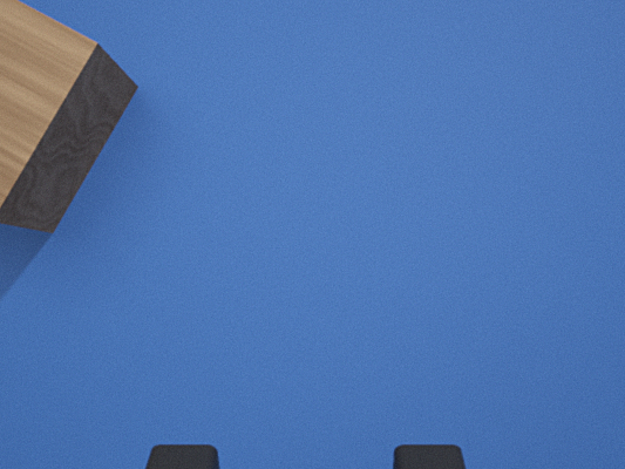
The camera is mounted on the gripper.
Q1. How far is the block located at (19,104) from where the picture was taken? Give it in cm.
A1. 13.0 centimeters

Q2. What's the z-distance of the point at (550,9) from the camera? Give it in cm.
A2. 16.0 centimeters

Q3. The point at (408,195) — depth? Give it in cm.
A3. 15.7 centimeters

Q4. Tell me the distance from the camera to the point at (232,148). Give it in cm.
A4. 15.8 centimeters

